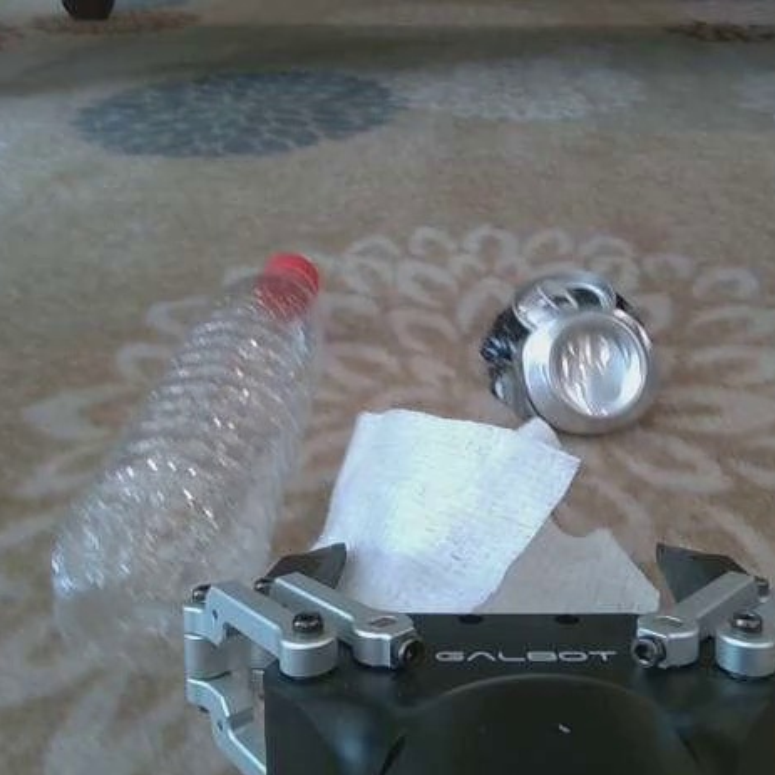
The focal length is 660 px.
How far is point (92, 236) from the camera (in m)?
0.48
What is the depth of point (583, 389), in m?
0.29
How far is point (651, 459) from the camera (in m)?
0.29
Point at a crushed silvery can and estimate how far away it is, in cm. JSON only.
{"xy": [569, 359], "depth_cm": 29.5}
